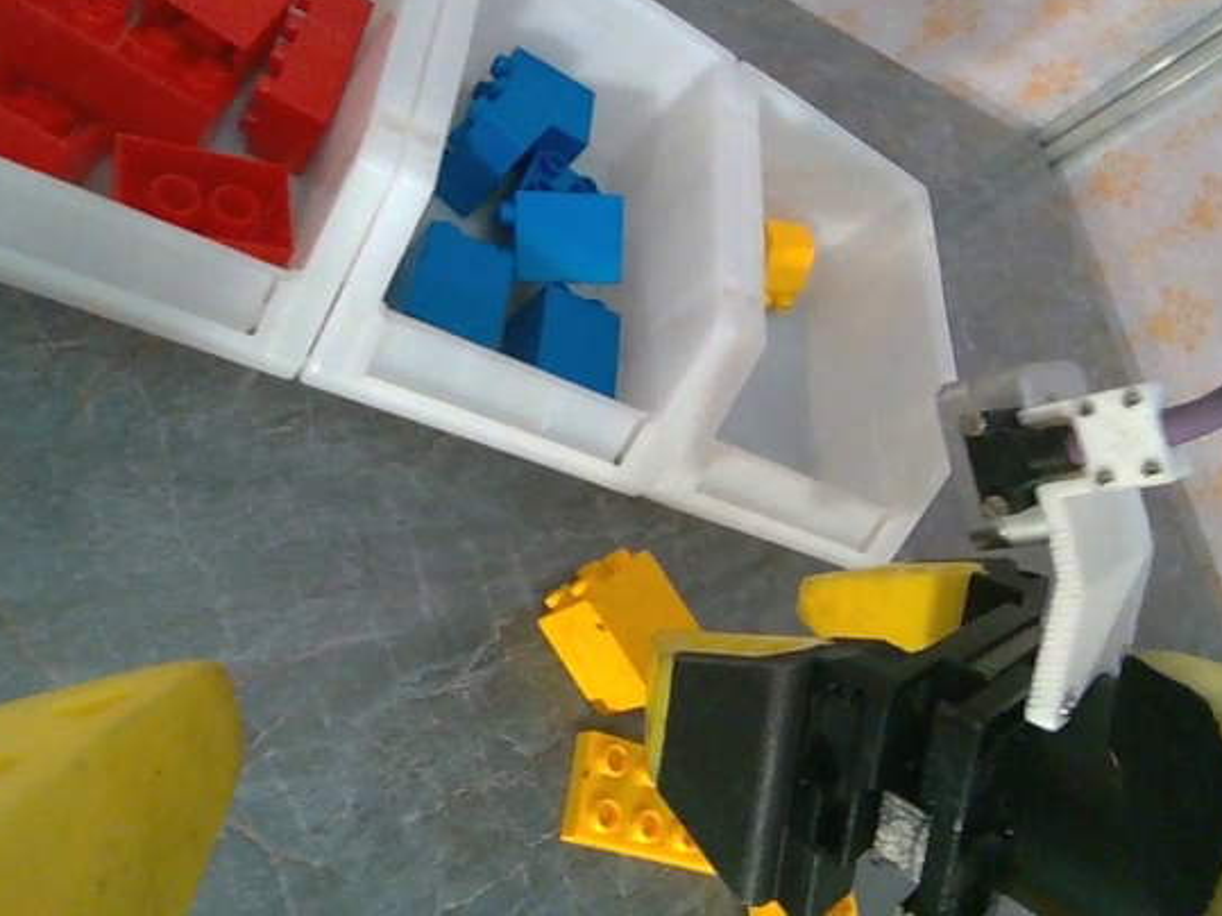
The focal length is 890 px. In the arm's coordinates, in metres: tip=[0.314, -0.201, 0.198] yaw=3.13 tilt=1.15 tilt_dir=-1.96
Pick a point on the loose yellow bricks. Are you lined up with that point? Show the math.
Loose yellow bricks: at (608, 626)
Going straight down, the gripper lands at: (198, 830)
Offset right in the image ≈ 0.096 m
Offset up in the image ≈ 0.060 m
Image right, in the arm's axes = (cos(yaw), sin(yaw)) = (cos(3.13), sin(3.13)) = (-1.000, 0.012)
Image up, in the arm's axes = (-sin(yaw), cos(yaw)) = (-0.012, -1.000)
Move = offset right × image right + offset up × image up = 0.096 × (-1.000, 0.012) + 0.060 × (-0.012, -1.000) = (-0.097, -0.059) m
New position = tip + move = (0.314, -0.201) + (-0.097, -0.059) = (0.217, -0.260) m
Length of the move = √((-0.097)² + (-0.059)²) = 0.114 m
Lined up (within 0.02 m)? 0.114 ≥ 0.02, so no
